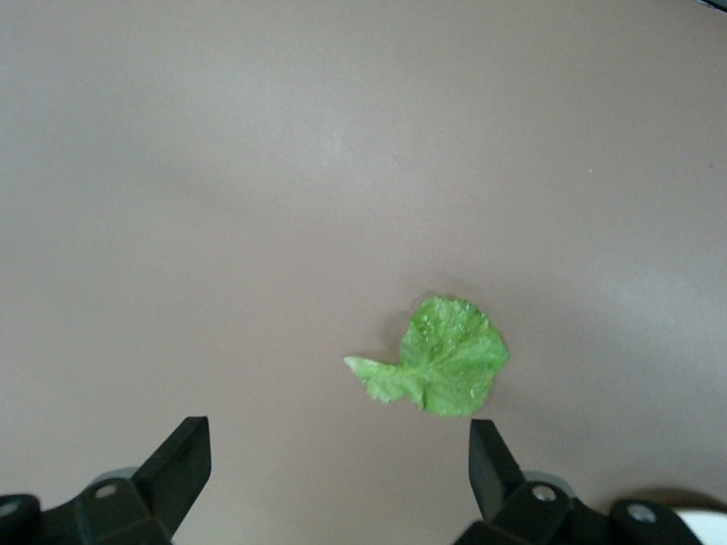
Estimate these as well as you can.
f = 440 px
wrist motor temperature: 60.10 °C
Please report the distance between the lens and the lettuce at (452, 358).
Around 46.0 cm.

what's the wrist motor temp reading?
60.10 °C

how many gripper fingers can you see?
Two

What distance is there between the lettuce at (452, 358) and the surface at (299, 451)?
Around 21.6 cm.

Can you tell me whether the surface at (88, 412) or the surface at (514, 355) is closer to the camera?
The surface at (514, 355).

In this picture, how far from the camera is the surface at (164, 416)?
Around 54.0 cm.

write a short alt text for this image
A green leaf on a plain greyish surface in front of an open black gripper.

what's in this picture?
A crinkly green leaf lies on a smooth grey-beige surface, with two black gripper fingers at the bottom and a bit of a white object in the lower right corner.

